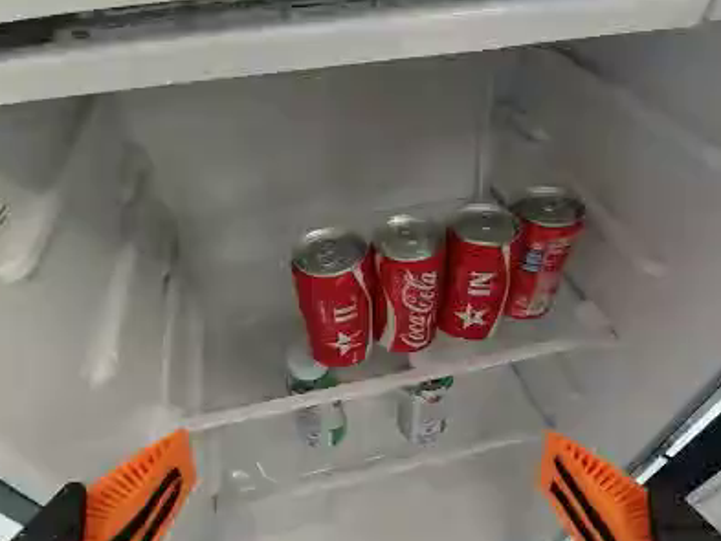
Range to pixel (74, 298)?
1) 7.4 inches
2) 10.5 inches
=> 2) 10.5 inches
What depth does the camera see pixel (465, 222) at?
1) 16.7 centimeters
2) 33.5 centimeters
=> 2) 33.5 centimeters
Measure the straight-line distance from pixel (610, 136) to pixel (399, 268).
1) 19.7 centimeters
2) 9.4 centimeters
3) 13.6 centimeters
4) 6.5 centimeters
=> 1) 19.7 centimeters
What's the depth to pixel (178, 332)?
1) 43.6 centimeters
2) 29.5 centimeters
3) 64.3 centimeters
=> 1) 43.6 centimeters
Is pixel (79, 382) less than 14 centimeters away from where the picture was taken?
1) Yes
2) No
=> 2) No
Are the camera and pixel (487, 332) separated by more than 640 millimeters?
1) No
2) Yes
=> 1) No
